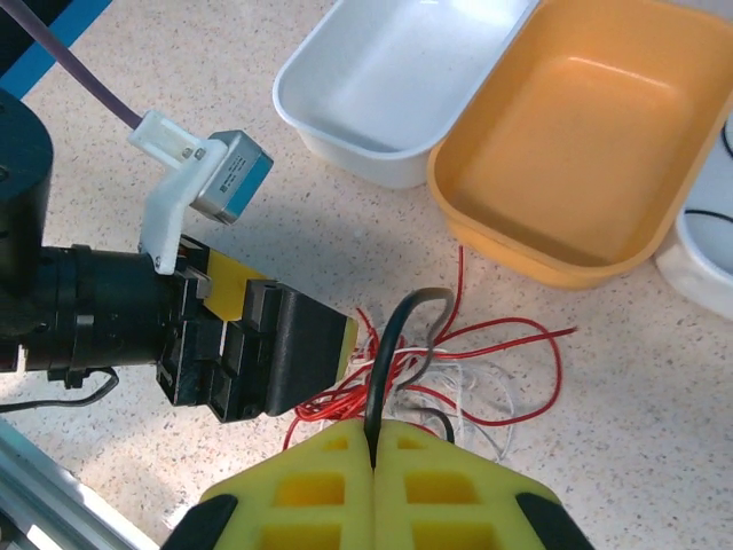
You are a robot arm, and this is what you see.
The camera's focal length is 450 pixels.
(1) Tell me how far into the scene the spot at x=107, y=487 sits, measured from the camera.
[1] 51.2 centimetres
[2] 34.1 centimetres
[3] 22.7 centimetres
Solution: 2
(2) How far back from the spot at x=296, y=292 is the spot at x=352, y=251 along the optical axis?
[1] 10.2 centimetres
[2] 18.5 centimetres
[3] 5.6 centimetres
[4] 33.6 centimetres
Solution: 2
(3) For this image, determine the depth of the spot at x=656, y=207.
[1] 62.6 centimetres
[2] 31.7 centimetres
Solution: 2
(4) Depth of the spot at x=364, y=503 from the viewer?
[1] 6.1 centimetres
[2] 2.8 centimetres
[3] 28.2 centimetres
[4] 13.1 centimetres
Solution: 1
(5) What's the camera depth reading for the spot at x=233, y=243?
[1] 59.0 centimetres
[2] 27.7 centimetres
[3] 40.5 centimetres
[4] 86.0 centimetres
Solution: 3
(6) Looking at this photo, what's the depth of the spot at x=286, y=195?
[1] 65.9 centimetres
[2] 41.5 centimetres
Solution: 2
